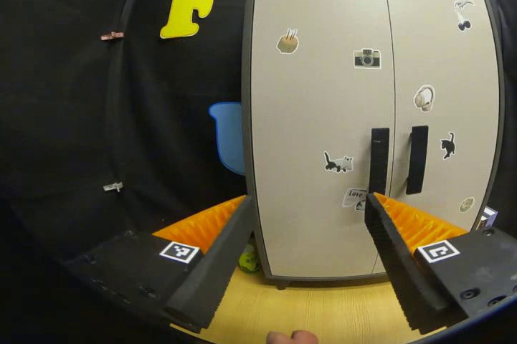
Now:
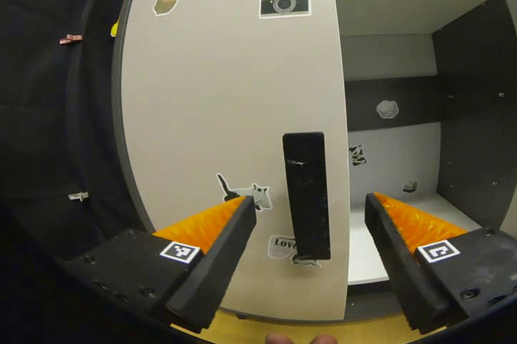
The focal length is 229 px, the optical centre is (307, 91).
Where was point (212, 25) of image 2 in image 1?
[325, 67]
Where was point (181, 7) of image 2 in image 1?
[301, 51]
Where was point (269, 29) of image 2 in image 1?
[359, 75]
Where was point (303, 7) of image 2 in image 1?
[377, 64]
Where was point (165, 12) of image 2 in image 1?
[289, 52]
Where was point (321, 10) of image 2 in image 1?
[386, 67]
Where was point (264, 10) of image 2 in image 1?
[356, 63]
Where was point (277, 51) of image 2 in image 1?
[363, 87]
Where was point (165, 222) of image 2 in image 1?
[271, 190]
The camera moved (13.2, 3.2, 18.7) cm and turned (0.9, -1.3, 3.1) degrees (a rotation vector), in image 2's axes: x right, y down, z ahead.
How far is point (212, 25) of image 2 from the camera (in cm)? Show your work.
In image 1: (325, 67)
Lens distortion: too large to triangulate
Depth by eye: about 20.7 cm
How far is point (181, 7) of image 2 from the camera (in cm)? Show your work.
In image 1: (301, 51)
Lens distortion: too large to triangulate
Depth by eye: about 21.1 cm
